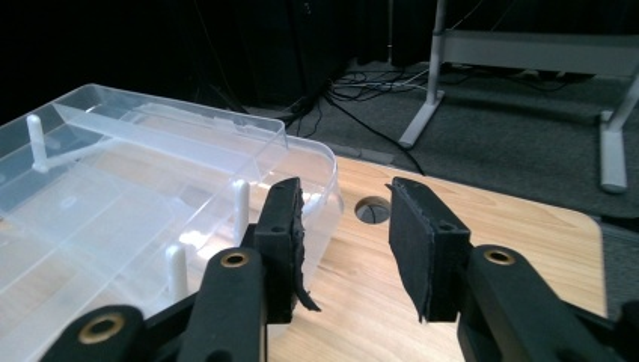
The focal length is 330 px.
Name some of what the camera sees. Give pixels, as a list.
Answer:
- lid (113, 187)

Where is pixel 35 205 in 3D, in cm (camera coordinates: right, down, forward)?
(-29.9, 2.5, 34.2)

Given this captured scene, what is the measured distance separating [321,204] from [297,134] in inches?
56.72

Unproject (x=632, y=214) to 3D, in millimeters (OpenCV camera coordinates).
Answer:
(1067, 112, 1105)

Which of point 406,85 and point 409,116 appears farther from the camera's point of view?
point 406,85

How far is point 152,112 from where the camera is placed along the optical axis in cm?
34.2

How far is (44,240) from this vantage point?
318mm

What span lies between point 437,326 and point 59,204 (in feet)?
1.33

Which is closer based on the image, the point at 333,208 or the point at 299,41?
the point at 333,208

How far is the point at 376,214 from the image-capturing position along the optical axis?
0.44 meters

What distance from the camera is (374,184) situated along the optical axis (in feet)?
1.54

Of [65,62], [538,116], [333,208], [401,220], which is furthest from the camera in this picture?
[538,116]

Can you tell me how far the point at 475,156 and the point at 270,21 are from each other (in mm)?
1118

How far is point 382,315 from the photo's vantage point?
0.33 meters

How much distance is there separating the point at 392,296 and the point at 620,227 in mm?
1196

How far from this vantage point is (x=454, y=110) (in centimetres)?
166.8

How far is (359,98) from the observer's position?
1879 mm

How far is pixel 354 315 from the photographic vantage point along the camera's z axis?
1.108 feet
